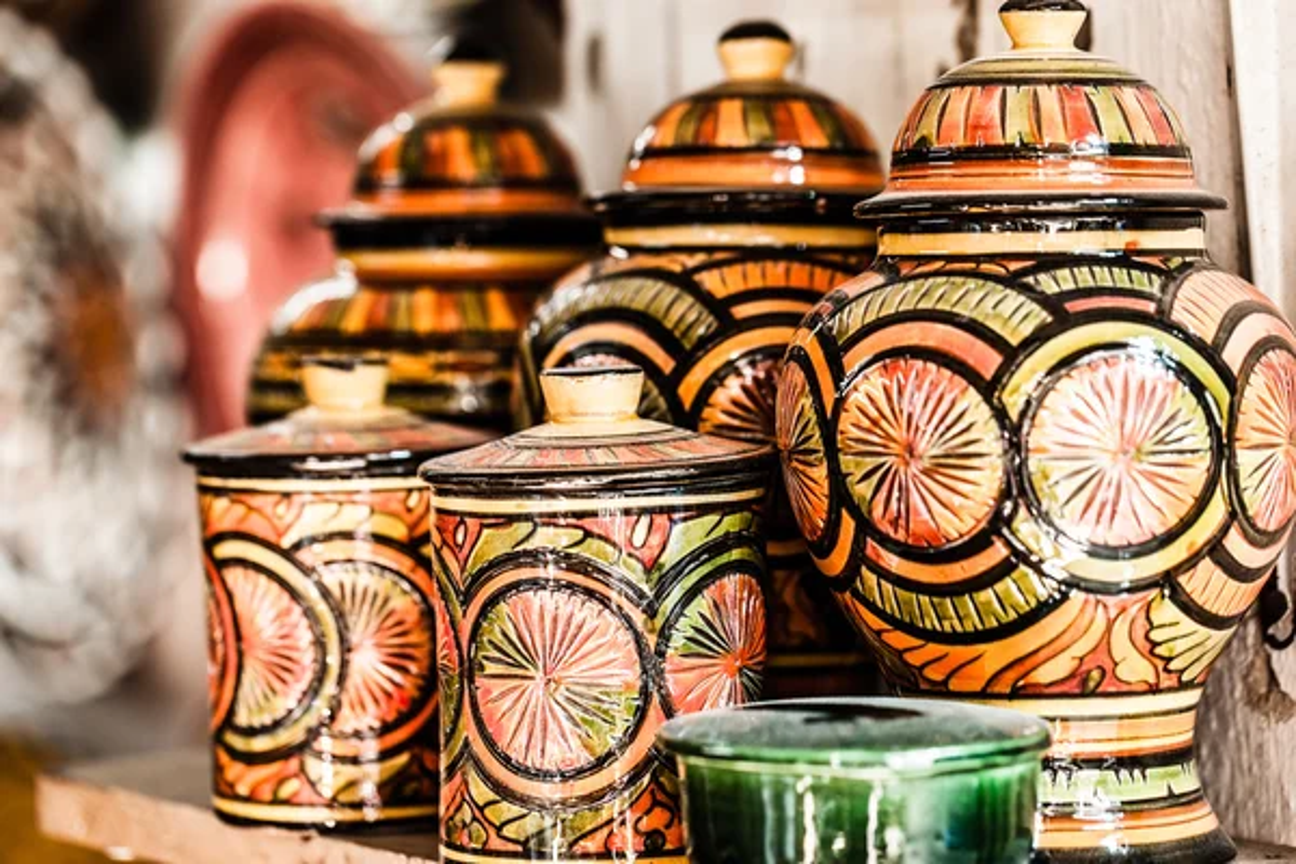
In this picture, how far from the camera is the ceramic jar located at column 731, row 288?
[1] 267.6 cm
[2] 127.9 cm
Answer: 2
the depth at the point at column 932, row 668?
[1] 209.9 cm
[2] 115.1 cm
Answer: 2
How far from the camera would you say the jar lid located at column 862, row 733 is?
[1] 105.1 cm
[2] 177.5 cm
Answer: 1
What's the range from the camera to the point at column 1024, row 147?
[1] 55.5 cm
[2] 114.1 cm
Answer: 2
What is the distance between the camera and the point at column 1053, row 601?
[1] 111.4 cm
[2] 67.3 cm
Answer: 1
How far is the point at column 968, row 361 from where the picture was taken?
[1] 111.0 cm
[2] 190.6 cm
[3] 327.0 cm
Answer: 1
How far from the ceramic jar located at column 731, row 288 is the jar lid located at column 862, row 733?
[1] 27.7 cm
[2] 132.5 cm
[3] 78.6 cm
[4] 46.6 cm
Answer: 1
